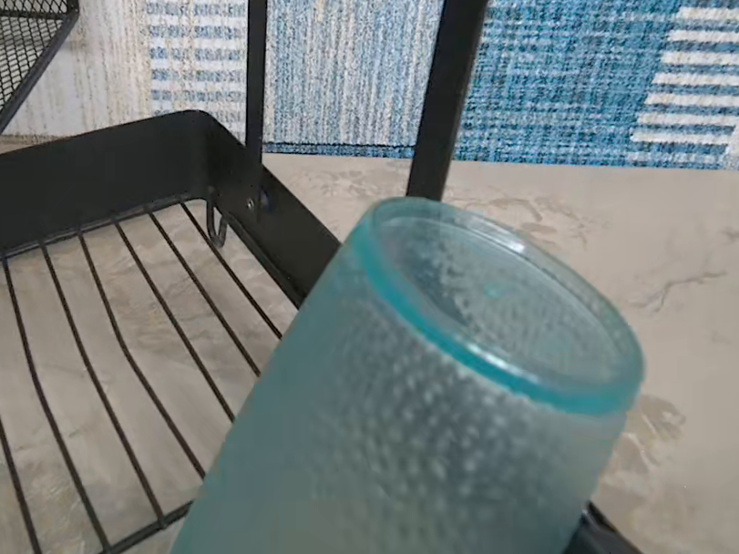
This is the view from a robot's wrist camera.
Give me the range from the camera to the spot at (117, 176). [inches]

11.2

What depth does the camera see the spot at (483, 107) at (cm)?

42.7

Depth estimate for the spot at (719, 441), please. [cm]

26.4

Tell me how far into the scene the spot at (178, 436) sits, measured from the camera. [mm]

223

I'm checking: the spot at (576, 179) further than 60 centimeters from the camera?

Nope.

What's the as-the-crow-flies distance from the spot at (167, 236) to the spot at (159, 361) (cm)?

7.4

